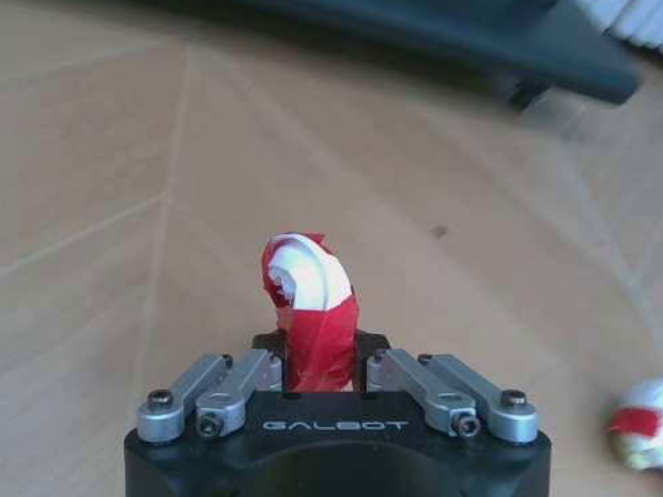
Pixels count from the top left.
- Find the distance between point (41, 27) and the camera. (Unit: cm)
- 38.8 cm
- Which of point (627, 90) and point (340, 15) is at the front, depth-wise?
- point (340, 15)
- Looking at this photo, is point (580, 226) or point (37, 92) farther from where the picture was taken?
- point (580, 226)
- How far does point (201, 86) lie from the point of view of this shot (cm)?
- 41.8 cm
